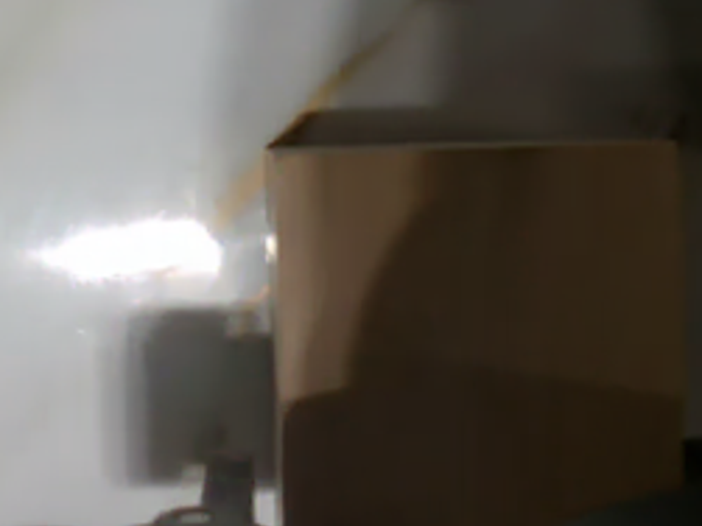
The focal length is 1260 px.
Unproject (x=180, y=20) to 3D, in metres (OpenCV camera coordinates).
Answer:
(-0.032, -0.046, 0.236)

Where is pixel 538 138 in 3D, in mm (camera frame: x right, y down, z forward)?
(36, -24, 244)

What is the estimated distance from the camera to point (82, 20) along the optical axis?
9.25 inches

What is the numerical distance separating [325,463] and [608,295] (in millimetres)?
45

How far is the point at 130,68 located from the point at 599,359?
11.0 centimetres

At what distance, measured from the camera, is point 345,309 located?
17.3 centimetres

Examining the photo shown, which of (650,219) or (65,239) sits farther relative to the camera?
(65,239)

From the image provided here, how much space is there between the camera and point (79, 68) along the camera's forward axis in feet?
0.77

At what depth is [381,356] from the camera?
0.559ft

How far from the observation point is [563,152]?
182mm

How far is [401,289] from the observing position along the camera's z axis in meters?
0.17

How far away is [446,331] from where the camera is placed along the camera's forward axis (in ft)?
0.56

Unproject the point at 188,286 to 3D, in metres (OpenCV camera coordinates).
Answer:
(-0.031, 0.005, 0.242)

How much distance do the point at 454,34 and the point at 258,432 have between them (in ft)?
0.28

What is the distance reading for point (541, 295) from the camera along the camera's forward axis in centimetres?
17.6

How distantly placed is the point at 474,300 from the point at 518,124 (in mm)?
77

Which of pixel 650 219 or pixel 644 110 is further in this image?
pixel 644 110

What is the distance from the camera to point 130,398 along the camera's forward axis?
0.798 feet
